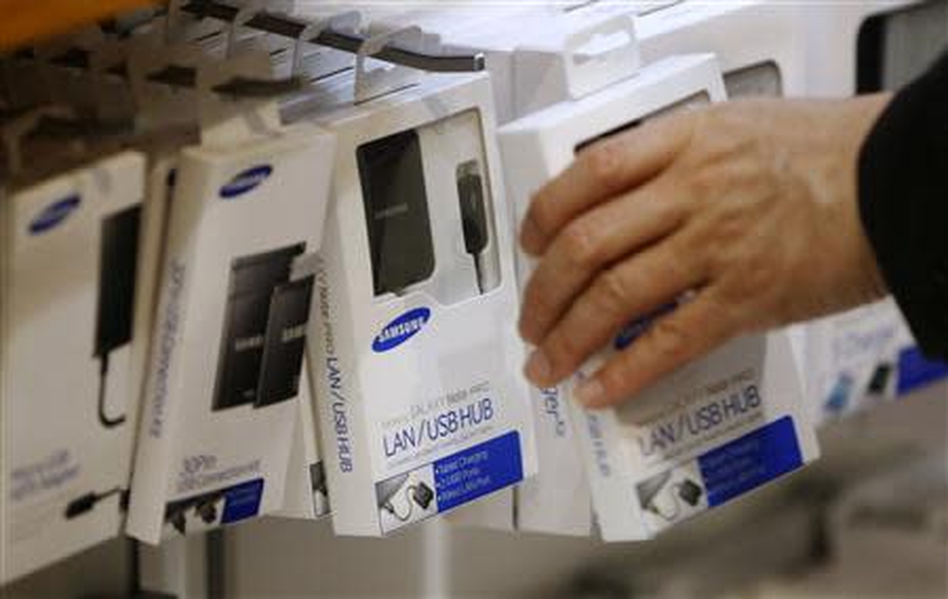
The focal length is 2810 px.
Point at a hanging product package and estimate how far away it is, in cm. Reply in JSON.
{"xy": [230, 317], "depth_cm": 101.2}
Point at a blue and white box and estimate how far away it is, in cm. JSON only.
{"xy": [416, 308], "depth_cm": 109.3}
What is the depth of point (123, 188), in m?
0.967
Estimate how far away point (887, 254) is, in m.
1.023
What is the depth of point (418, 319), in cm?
109.6
